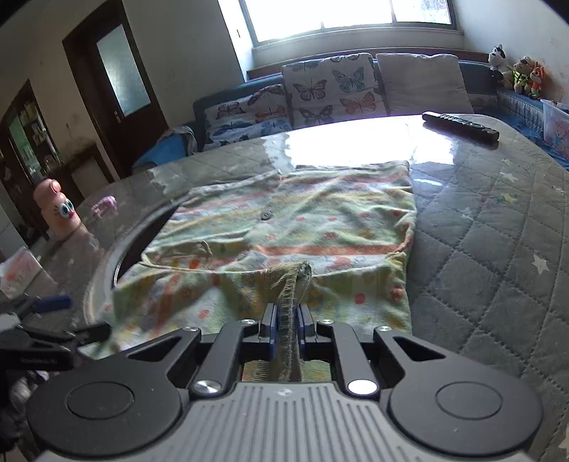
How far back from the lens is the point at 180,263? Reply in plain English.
About 28.6 centimetres.

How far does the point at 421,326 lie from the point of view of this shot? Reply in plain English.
I'd estimate 16.0 centimetres.

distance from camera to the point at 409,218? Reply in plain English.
Depth: 22.2 centimetres.

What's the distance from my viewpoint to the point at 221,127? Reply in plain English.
Around 164.6 centimetres.

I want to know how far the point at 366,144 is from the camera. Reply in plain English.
I'd estimate 40.4 centimetres.

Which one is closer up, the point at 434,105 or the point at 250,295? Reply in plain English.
The point at 250,295 is the nearer one.

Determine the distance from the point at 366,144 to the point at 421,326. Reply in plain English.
Just about 33.5 centimetres.

